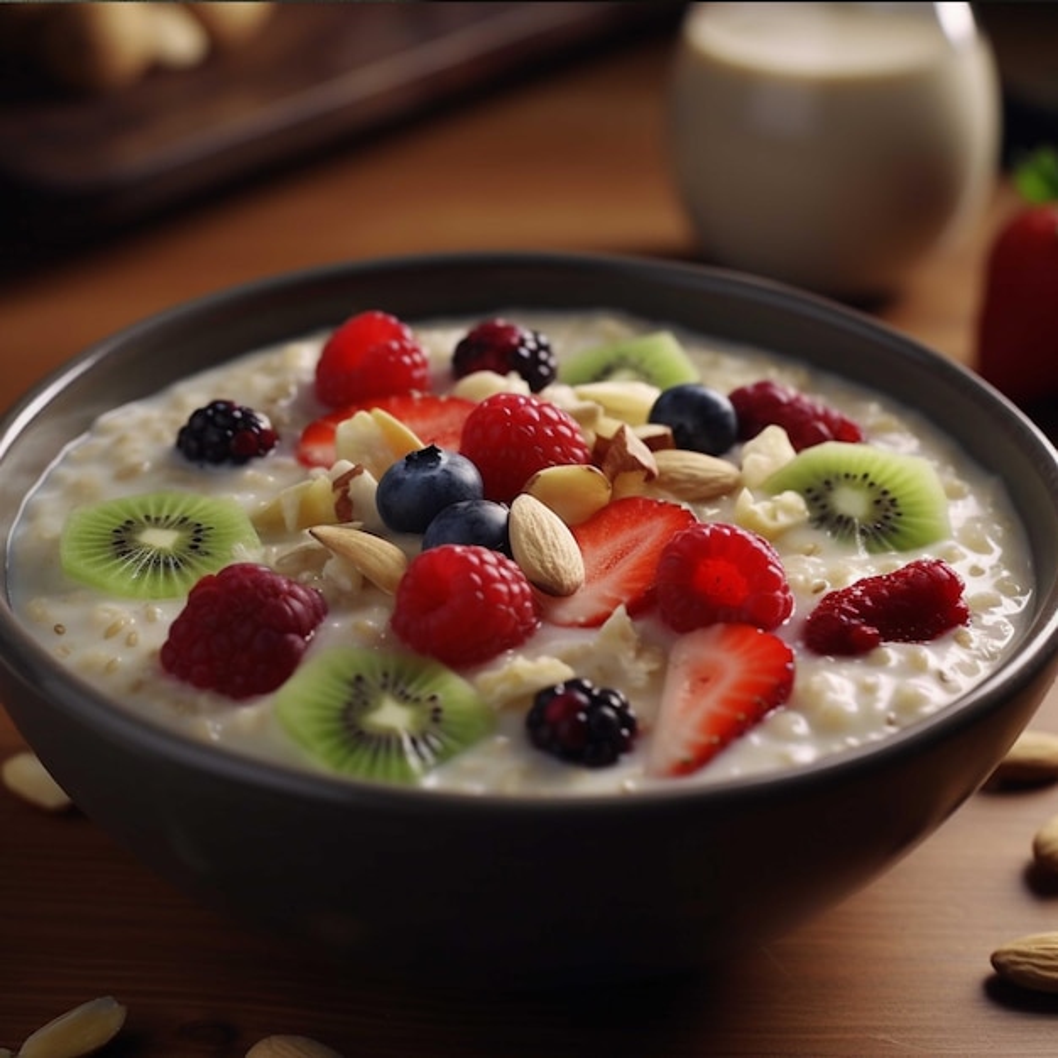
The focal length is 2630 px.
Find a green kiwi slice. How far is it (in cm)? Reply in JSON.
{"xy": [381, 712], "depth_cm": 45.8}
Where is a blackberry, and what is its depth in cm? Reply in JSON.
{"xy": [582, 724], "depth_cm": 44.8}
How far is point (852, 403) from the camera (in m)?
0.583
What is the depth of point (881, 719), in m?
0.464
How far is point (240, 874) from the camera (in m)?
0.443
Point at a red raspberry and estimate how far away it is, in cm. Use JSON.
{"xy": [888, 609], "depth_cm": 48.8}
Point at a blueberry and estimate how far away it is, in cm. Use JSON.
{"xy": [425, 487], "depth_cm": 49.7}
